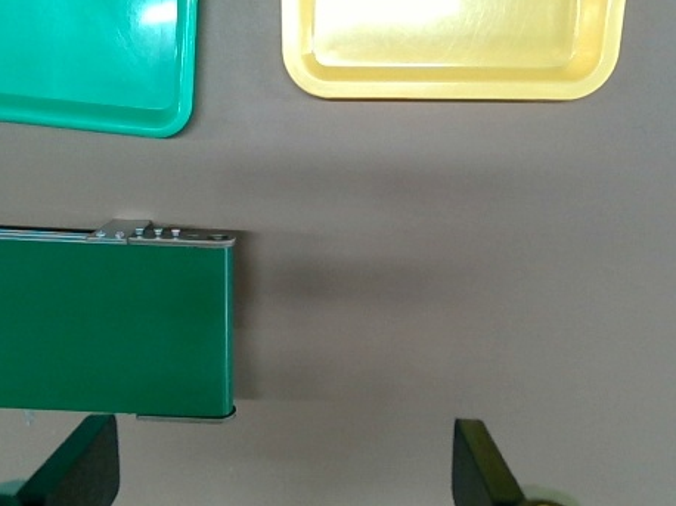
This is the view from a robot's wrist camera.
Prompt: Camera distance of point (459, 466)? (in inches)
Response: About 5.7 inches.

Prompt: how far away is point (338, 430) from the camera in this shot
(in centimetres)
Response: About 56.8 centimetres.

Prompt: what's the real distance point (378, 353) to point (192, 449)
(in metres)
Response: About 0.211 metres.

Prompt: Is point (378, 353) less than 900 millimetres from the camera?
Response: Yep.

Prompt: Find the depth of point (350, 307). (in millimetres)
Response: About 531 millimetres.

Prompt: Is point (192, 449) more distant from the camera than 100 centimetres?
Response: Nope.

